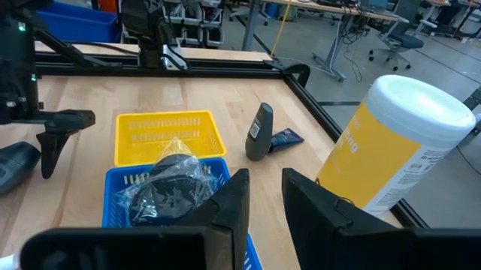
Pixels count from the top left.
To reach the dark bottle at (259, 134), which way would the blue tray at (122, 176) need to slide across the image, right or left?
right
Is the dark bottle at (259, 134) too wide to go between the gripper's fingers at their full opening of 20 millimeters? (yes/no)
yes
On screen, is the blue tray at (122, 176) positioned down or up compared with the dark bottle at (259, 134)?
down
